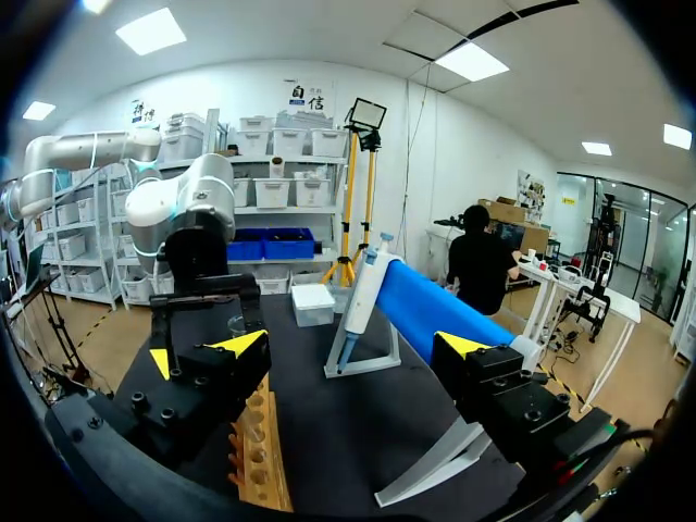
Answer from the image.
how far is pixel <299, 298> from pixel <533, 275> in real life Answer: about 156.4 centimetres
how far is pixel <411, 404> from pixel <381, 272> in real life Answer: about 26.6 centimetres
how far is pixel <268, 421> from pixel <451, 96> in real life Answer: about 356.5 centimetres
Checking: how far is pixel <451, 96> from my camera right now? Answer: about 240.5 centimetres
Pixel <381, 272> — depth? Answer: about 29.5 centimetres
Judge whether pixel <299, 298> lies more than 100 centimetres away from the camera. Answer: no
